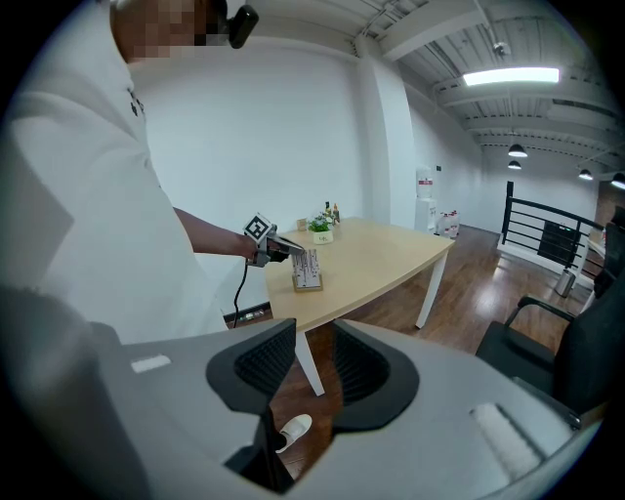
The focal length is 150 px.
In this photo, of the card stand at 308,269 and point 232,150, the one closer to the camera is the card stand at 308,269.
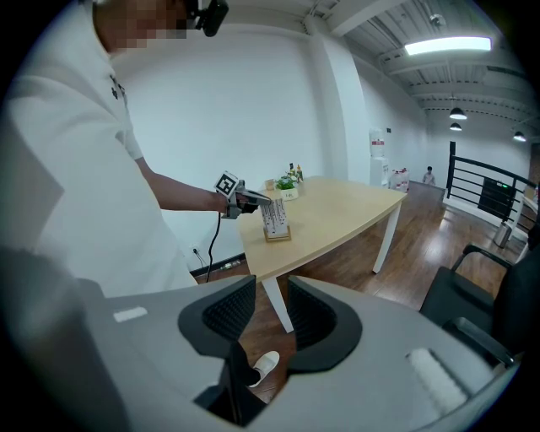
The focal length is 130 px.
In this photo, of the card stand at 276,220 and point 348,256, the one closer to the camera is the card stand at 276,220.
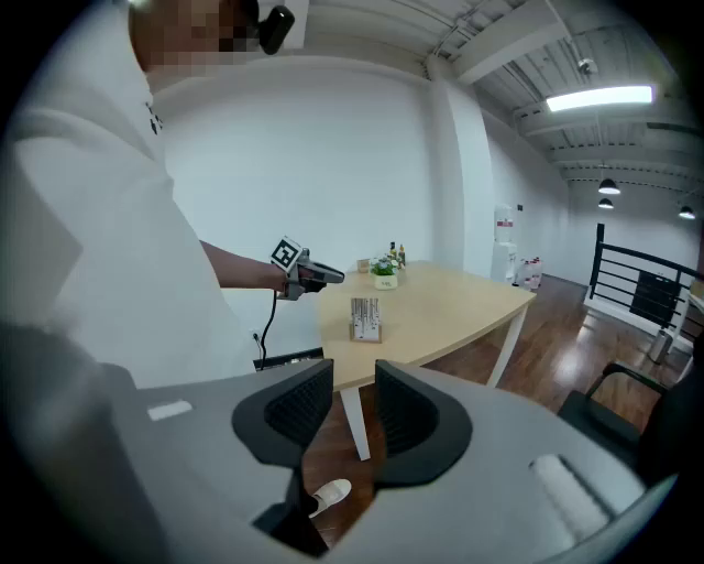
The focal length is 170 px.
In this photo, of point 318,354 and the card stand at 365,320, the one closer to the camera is the card stand at 365,320.
